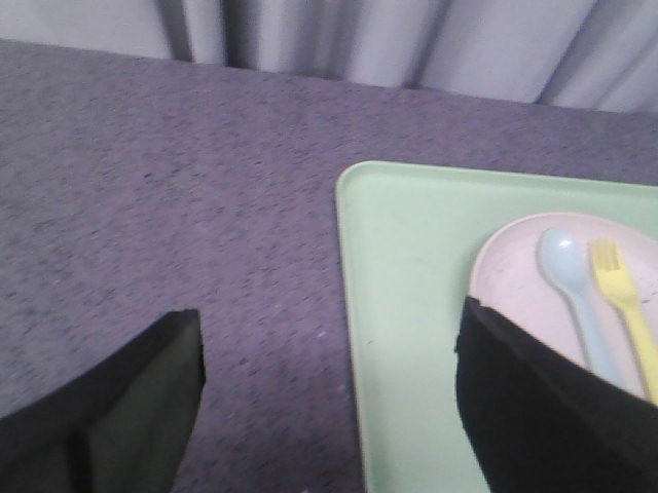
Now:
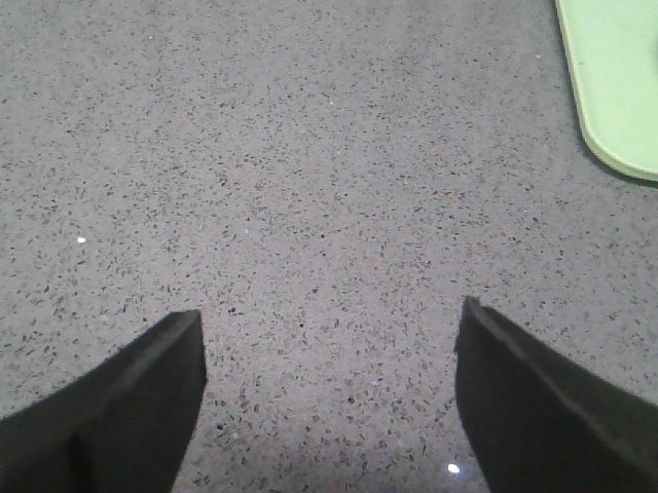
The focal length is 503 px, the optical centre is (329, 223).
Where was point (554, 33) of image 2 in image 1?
[337, 288]
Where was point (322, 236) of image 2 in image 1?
out of view
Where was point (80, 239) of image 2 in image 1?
out of view
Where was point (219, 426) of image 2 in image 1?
out of view
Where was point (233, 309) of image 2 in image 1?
out of view
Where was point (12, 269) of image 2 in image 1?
out of view
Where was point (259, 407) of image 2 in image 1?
out of view
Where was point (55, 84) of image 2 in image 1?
out of view
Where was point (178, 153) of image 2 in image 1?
out of view
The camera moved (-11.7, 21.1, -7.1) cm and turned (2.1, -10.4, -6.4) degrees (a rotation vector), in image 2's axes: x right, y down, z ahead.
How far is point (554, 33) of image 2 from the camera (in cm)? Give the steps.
Same point in image 1: (337, 288)
Lens distortion: small
Without the rotation = (337, 288) rotated by (-2.1, 10.4, 6.4) degrees = (421, 314)
Disparity in y = 314 - 33 = 281 px
Pixels from centre = 314 - 223 = 91 px
Depth = (focal length × move down - pixels from centre × move ahead) / disparity = (503 × 21.1 - 91 × (-7.1)) / 281 = (10613.3 - (-646.1)) / 281 = 11259.4 / 281 = 40.1 cm
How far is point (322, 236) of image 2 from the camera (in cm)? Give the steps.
Same point in image 1: out of view, so can't triangulate
Estimated depth ≈ 26.5 cm
